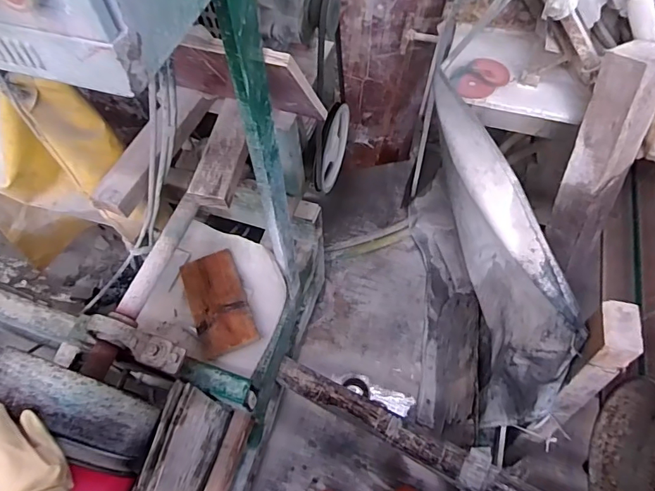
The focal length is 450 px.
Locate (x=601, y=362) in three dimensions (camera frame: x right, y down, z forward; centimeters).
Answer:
(39.9, 17.1, 65.5)

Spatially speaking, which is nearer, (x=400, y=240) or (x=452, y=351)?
(x=452, y=351)

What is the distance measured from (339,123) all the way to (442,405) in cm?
79.0

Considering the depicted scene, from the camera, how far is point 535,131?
3.399ft

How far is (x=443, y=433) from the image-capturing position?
114.3cm

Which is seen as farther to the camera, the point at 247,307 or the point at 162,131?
the point at 247,307

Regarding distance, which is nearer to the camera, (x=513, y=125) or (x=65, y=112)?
(x=65, y=112)

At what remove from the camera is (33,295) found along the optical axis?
133.5 centimetres

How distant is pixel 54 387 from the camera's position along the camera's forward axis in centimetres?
59.7

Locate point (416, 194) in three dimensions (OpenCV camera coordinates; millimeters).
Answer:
(305, -175, 1542)

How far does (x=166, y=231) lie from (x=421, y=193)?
36.91 inches

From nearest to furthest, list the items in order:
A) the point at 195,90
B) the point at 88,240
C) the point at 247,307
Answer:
1. the point at 195,90
2. the point at 247,307
3. the point at 88,240

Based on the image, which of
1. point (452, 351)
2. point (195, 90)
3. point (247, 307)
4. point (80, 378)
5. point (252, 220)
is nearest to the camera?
point (80, 378)

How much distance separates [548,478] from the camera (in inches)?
45.33

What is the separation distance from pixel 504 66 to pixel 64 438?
1027mm

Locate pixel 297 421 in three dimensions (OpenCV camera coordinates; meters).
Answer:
(-0.081, 0.480, 1.217)

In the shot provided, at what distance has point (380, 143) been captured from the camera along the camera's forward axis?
5.064 ft

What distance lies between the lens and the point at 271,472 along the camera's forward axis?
1.149 m

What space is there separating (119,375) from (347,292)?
0.710 meters

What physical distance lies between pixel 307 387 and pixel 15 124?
2.452ft

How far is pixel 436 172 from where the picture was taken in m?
1.476

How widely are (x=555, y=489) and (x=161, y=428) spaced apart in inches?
38.56

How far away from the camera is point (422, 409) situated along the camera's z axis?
125.1 centimetres
